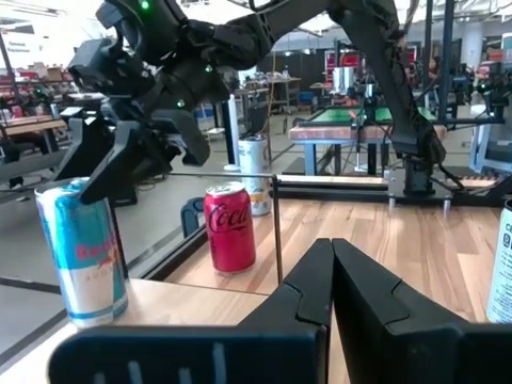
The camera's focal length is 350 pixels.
The red can at 226,198 — how long is it? [cm] No need to be exact.
13 cm end to end.
Depth comparison between the blue energy-drink can at 79,228 and the red can at 226,198: which is farther?
That would be the red can.
The red can at 226,198 — how wide is it in reality? [cm] No need to be exact.
6 cm
How far would I have to move to get from the blue energy-drink can at 79,228 to the red can at 226,198 in a straight line? [cm] No need to be exact.
Straight line: 20 cm.
